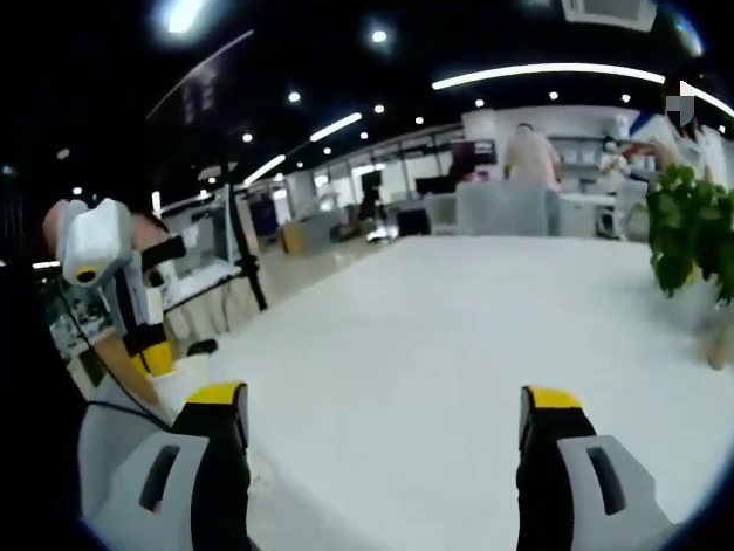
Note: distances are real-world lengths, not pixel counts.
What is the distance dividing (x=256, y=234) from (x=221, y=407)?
5.908 metres

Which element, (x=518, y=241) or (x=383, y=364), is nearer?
(x=383, y=364)

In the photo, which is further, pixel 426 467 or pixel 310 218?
pixel 310 218

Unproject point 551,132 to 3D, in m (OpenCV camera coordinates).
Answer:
(3.355, -2.675, 3.052)

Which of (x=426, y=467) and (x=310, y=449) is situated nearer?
(x=426, y=467)

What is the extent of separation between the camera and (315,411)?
308 millimetres

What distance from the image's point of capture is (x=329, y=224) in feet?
17.327

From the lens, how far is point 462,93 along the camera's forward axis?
136.47 inches

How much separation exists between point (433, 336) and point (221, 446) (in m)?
0.409

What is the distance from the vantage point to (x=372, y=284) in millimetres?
740

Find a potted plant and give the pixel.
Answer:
(695,235)

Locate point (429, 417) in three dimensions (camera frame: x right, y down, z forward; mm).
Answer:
(74, 173, 262)

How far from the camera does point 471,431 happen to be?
22.4 centimetres

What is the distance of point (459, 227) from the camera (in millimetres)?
1109

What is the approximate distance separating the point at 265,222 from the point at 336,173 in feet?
6.703

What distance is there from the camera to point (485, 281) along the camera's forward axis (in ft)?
1.938

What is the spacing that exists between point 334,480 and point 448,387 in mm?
193

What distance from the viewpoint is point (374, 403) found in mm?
307
